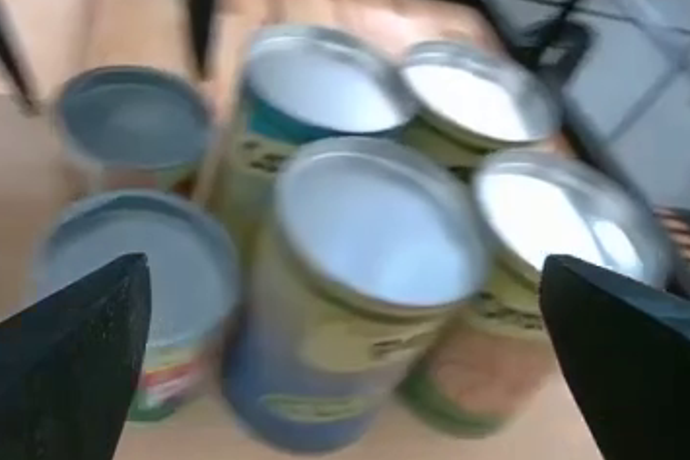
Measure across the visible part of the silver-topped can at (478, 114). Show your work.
True span ≈ 6.1 cm
Edges: (402, 64), (527, 146)
Apparent span = √((527 - 402)² + (146 - 64)²) = 149 px
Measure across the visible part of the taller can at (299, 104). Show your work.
True span ≈ 7.9 cm
Edges: (219, 168), (370, 49)
Apparent span = √((370 - 219)² + (168 - 49)²) = 192 px
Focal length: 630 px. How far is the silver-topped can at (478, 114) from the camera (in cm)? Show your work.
Distance from the camera = focal length × true span / apparent span = 630 × 6.1 / 149 = 25.8 cm
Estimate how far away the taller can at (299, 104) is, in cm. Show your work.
Distance from the camera = focal length × true span / apparent span = 630 × 7.9 / 192 = 25.9 cm
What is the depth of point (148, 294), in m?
0.105
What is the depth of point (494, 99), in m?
0.267
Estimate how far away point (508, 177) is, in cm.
22.7
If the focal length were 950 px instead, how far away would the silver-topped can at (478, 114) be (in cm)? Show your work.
Distance from the camera = focal length × true span / apparent span = 950 × 6.1 / 149 = 38.9 cm
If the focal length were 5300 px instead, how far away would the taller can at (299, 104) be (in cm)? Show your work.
Distance from the camera = focal length × true span / apparent span = 5300 × 7.9 / 192 = 218.1 cm
